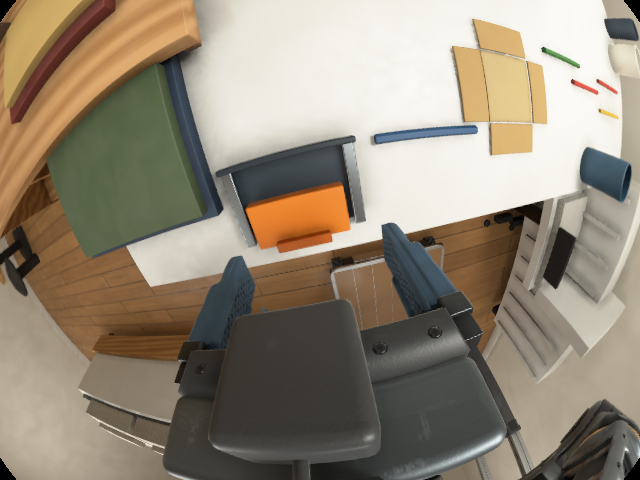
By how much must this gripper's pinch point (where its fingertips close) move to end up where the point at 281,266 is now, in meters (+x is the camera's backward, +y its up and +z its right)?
(-1.022, -0.124, -0.194)

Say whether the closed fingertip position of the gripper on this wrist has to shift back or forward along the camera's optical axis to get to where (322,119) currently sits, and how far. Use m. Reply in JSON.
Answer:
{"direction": "forward", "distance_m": 0.068}

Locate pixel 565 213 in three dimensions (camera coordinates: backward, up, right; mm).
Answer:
(-529, 101, 935)

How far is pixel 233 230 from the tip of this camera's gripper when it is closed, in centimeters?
16.6

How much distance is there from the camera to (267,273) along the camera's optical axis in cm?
119.7

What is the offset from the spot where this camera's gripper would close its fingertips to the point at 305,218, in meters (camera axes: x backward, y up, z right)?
(-0.085, 0.034, -0.011)

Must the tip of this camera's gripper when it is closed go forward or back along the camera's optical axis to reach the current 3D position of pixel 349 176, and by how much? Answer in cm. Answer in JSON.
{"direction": "forward", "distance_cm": 8.2}

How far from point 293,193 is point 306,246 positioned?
5.8cm

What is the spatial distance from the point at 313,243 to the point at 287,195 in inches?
2.26

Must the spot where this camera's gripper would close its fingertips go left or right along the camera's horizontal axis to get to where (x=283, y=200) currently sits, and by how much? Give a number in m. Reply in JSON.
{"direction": "left", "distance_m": 0.033}

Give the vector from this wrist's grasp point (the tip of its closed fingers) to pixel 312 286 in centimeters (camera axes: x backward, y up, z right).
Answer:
(-109.6, -24.2, -3.7)

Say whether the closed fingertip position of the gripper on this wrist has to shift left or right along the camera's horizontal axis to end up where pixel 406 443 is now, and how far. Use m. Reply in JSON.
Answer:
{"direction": "right", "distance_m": 0.023}

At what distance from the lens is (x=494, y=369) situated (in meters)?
1.679

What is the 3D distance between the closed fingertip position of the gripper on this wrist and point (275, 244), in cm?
10.8

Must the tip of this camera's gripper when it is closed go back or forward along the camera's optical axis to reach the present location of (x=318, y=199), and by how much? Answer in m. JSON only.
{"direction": "forward", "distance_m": 0.076}

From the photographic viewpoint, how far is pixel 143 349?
1.225m

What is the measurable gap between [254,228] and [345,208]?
0.326 feet

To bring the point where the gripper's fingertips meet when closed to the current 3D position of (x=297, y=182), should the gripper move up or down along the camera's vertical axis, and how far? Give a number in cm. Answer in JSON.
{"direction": "up", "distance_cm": 7.5}

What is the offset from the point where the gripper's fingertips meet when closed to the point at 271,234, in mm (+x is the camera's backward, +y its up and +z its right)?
(-92, 18, -49)

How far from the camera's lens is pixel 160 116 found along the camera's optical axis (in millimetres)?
173
